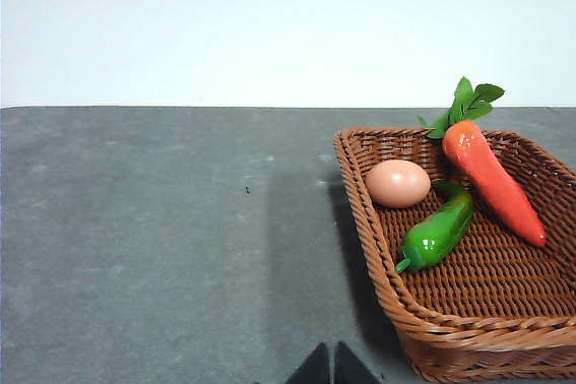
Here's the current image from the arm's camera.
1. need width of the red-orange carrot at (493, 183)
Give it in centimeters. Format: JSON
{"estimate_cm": 3.0}
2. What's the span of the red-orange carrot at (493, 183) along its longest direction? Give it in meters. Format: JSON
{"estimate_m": 0.132}
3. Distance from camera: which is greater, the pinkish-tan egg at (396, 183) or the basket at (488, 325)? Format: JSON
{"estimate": "pinkish-tan egg"}
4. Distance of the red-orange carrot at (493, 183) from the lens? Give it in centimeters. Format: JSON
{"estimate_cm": 40.0}
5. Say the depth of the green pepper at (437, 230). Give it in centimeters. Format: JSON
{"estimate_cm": 33.7}
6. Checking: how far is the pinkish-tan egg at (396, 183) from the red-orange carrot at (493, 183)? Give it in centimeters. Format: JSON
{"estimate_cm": 8.3}
